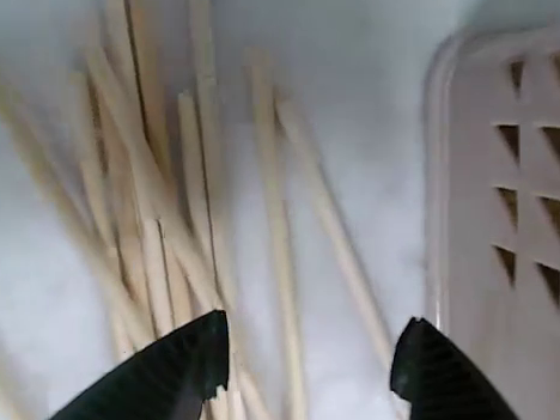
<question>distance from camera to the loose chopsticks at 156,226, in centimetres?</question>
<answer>About 15.5 centimetres</answer>
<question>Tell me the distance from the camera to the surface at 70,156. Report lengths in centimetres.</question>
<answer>About 14.6 centimetres</answer>
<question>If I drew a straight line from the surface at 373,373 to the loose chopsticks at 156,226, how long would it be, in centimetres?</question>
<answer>About 8.8 centimetres</answer>
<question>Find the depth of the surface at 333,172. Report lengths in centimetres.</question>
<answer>About 16.5 centimetres</answer>
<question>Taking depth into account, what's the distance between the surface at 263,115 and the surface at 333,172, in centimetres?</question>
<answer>About 2.7 centimetres</answer>
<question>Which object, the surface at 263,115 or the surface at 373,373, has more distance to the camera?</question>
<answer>The surface at 373,373</answer>
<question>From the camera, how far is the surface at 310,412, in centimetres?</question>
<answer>About 17.7 centimetres</answer>
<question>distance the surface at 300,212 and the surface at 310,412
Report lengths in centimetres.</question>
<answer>About 6.8 centimetres</answer>
